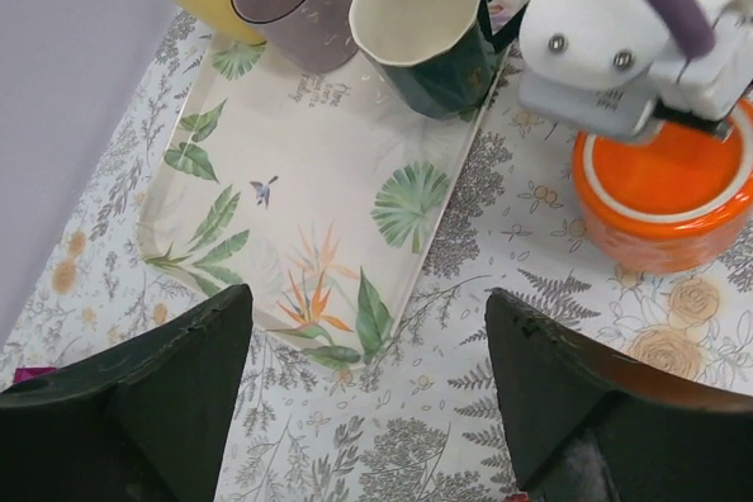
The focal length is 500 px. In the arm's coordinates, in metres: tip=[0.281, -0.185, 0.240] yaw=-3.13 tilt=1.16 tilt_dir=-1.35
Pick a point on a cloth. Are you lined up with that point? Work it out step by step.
Cloth: at (383, 459)
Spot straight below the gripper: (505, 336)
Offset right in the image ≈ -0.095 m
Offset up in the image ≈ -0.089 m
Image right, in the arm's axes = (cos(yaw), sin(yaw)) = (cos(-3.13), sin(-3.13)) = (-1.000, -0.012)
Image up, in the arm's axes = (-sin(yaw), cos(yaw)) = (0.012, -1.000)
Move = offset right * image right + offset up * image up = -0.095 * (-1.000, -0.012) + (-0.089) * (0.012, -1.000) = (0.094, 0.090) m
Target = tip + move = (0.281, -0.185) + (0.094, 0.090) = (0.375, -0.095) m
Distance to move = sqrt(0.094^2 + 0.090^2) = 0.130 m
Lined up (within 0.02 m)? 0.130 >= 0.02, so no
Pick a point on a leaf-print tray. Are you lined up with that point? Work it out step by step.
Leaf-print tray: at (306, 166)
Spot straight below the gripper: (505, 336)
Offset right in the image ≈ -0.164 m
Offset up in the image ≈ 0.150 m
Image right, in the arm's axes = (cos(yaw), sin(yaw)) = (cos(-3.13), sin(-3.13)) = (-1.000, -0.012)
Image up, in the arm's axes = (-sin(yaw), cos(yaw)) = (0.012, -1.000)
Move = offset right * image right + offset up * image up = -0.164 * (-1.000, -0.012) + 0.150 * (0.012, -1.000) = (0.166, -0.148) m
Target = tip + move = (0.281, -0.185) + (0.166, -0.148) = (0.447, -0.333) m
Distance to move = sqrt(0.166^2 + (-0.148)^2) = 0.222 m
Lined up (within 0.02 m)? 0.222 >= 0.02, so no
